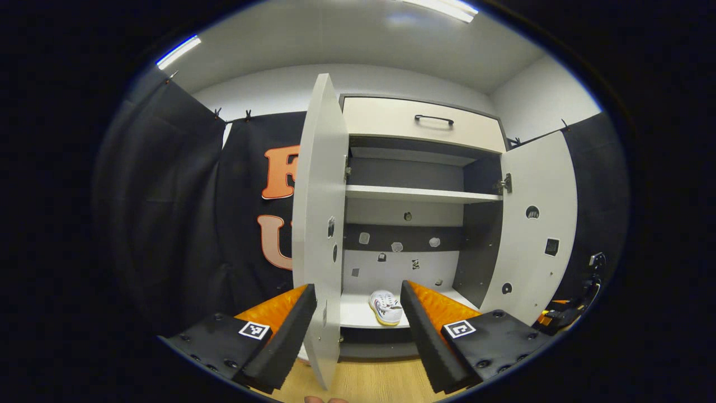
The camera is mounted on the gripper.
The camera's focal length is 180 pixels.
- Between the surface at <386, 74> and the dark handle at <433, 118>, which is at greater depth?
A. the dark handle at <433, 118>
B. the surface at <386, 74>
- B. the surface at <386, 74>
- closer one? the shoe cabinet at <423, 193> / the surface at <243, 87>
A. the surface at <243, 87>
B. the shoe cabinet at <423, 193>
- B. the shoe cabinet at <423, 193>
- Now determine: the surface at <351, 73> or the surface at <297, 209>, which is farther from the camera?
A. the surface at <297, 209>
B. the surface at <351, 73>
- B. the surface at <351, 73>
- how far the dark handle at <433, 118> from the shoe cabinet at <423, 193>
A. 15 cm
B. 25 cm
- B. 25 cm
